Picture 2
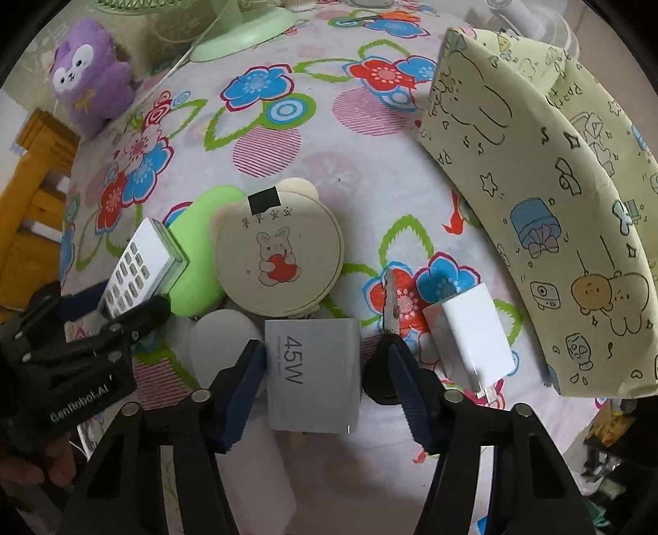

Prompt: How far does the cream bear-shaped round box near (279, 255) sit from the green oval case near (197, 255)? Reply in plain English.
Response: From the green oval case near (197, 255) to the cream bear-shaped round box near (279, 255) it is 6.1 centimeters.

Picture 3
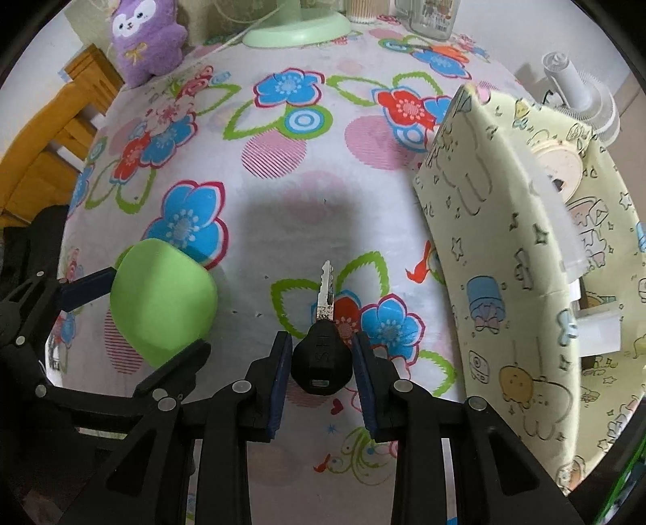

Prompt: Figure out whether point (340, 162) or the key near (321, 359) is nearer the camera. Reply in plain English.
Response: Between the key near (321, 359) and point (340, 162), the one closer to the camera is the key near (321, 359).

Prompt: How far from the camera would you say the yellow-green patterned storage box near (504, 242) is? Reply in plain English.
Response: Relative to the camera, the yellow-green patterned storage box near (504, 242) sits at a depth of 7.9 centimeters.

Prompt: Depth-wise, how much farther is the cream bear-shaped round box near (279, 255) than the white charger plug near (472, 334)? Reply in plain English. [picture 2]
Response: Along the depth axis, the cream bear-shaped round box near (279, 255) lies beyond the white charger plug near (472, 334) by 4.1 centimeters.

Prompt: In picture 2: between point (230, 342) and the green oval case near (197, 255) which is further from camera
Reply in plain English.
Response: For point (230, 342) versus the green oval case near (197, 255), the deeper object is the green oval case near (197, 255).

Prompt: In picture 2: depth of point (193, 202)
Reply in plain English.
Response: The camera sees point (193, 202) at a depth of 16.2 centimeters.

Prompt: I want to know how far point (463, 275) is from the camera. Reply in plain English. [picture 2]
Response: Looking through the camera, point (463, 275) is about 13.8 centimeters away.

